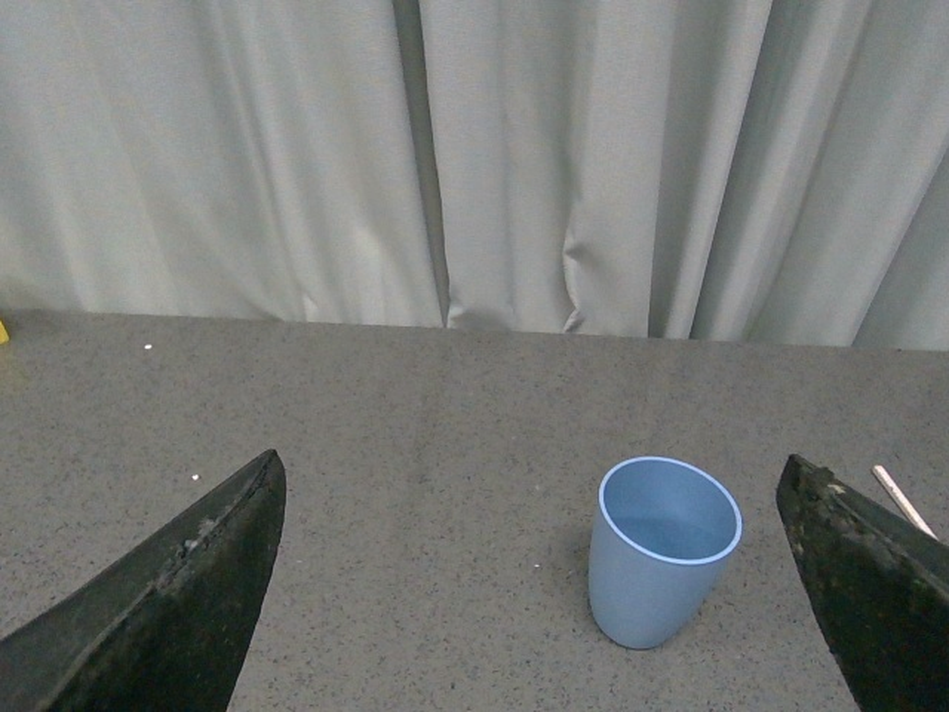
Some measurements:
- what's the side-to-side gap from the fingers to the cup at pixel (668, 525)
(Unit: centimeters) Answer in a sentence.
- To line the gripper up with the cup at pixel (668, 525), it needs to move 11.4 centimeters right.
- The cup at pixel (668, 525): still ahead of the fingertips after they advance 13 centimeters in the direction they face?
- Yes.
